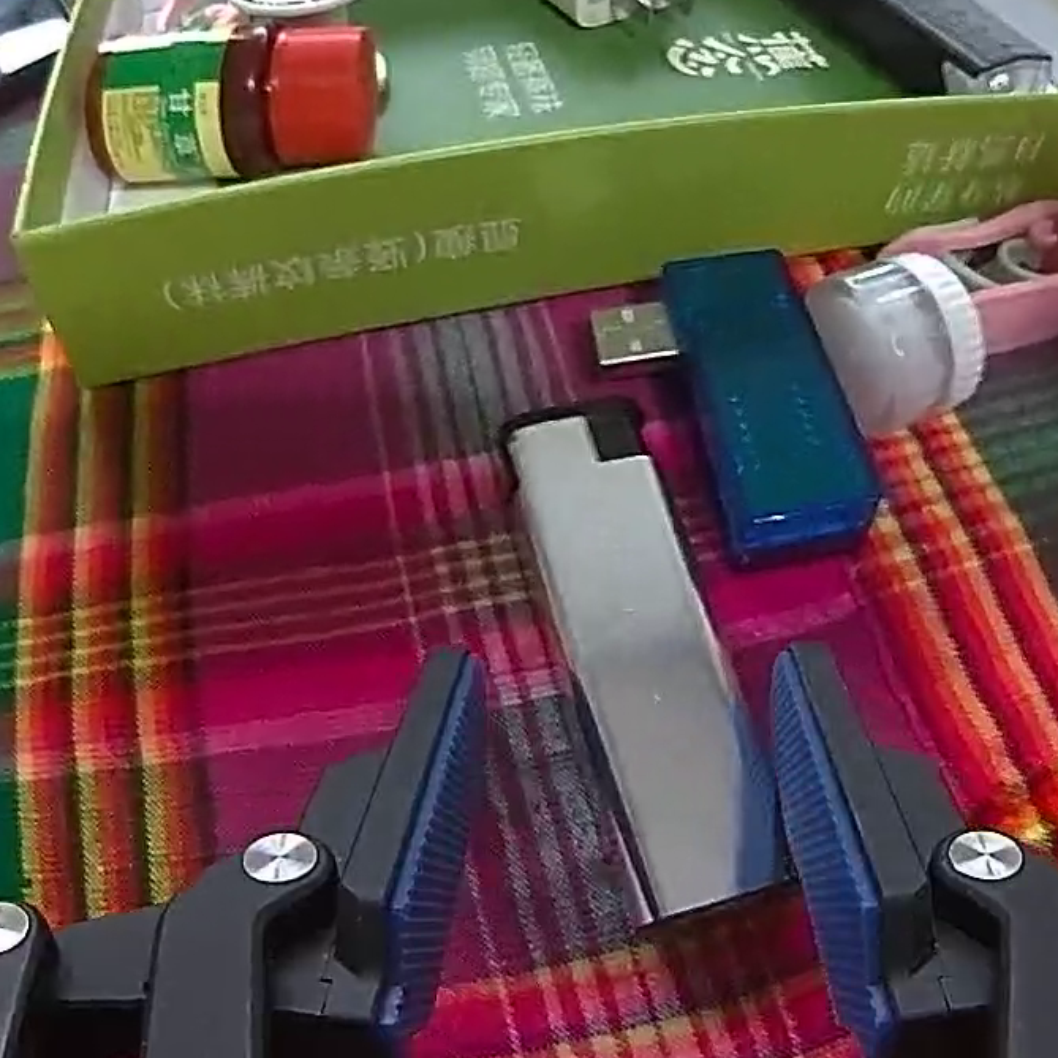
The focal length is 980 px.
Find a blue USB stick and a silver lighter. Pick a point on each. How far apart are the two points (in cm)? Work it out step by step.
Blue USB stick: pixel (767, 405), depth ≈ 14.4 cm
Silver lighter: pixel (633, 634), depth ≈ 12.5 cm
Offset across the image ≈ 3.6 cm
Depth offset = 14.4 - 12.5 = 1.9 cm
Distance = √(offset across the image² + depth offset²) = √(3.6² + 1.9²) = 4.1 cm
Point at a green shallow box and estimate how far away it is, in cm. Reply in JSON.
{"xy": [559, 255], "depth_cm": 16.2}
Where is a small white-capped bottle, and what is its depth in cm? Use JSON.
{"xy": [902, 334], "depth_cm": 14.2}
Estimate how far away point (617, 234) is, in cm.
16.2
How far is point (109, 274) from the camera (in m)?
0.14
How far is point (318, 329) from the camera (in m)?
0.16
